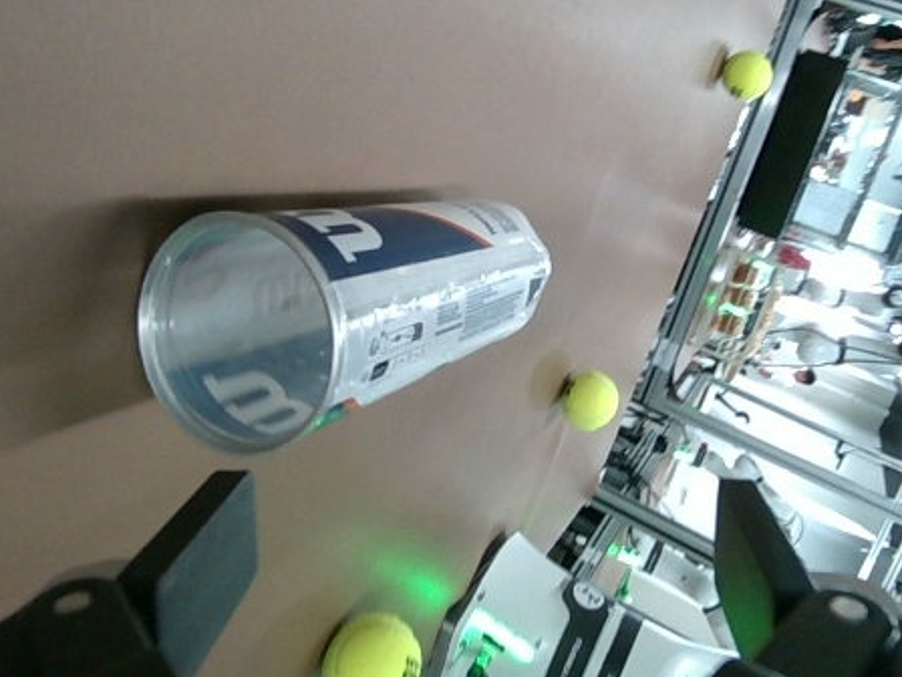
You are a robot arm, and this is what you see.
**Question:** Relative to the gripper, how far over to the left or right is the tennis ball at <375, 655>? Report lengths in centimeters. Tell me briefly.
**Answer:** Should be 9.5 centimeters left.

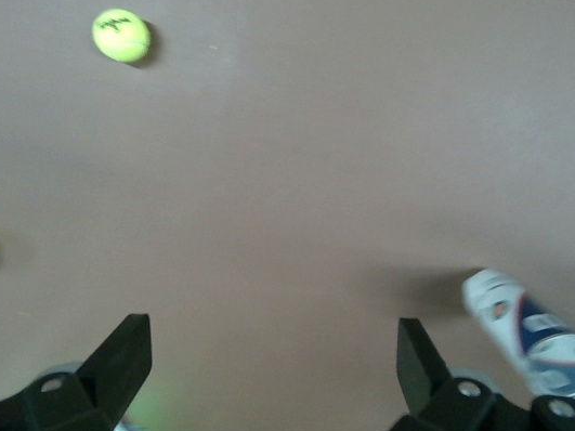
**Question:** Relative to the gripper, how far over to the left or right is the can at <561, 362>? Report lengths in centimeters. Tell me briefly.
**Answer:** Should be 27.5 centimeters right.

